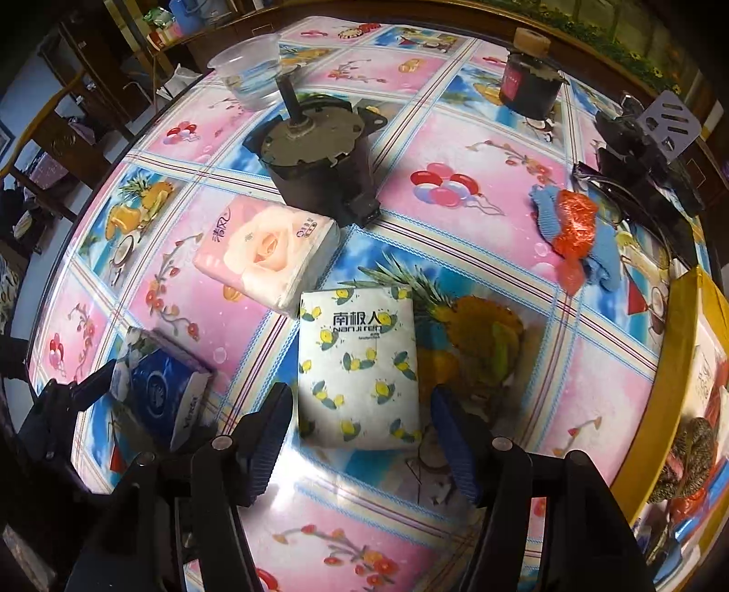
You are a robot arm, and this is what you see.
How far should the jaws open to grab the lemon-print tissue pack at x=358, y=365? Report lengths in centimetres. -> 5.3
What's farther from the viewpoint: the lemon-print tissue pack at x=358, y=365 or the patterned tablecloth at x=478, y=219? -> patterned tablecloth
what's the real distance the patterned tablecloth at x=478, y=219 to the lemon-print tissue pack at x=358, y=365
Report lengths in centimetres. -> 11.9
